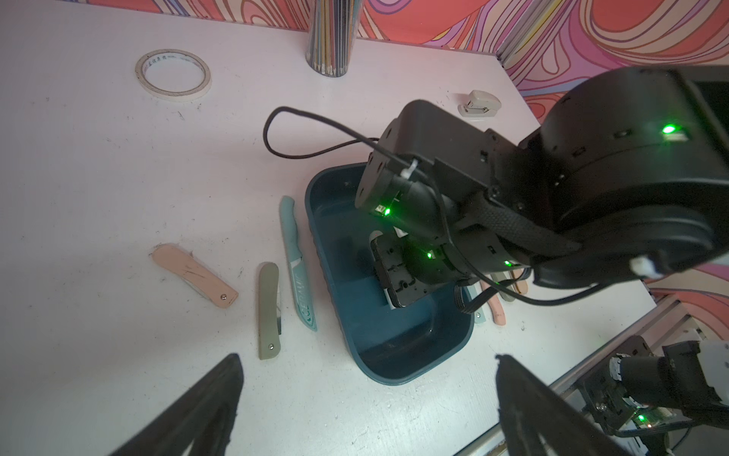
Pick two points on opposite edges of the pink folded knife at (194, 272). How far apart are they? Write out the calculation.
Actual size ~ 10.4 cm
Edges: (155, 245), (234, 300)
Size in pixels = sqrt((234 - 155)**2 + (300 - 245)**2) = 96 px
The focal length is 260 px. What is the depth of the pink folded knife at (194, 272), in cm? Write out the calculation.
Depth = focal length * actual size / size in pixels = 260 * 10.4 / 96 = 28.2 cm
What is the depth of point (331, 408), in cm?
27.5
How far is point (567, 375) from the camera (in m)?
0.380
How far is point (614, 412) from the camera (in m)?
0.363
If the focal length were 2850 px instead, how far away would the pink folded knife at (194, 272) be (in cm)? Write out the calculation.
Depth = focal length * actual size / size in pixels = 2850 * 10.4 / 96 = 308.8 cm
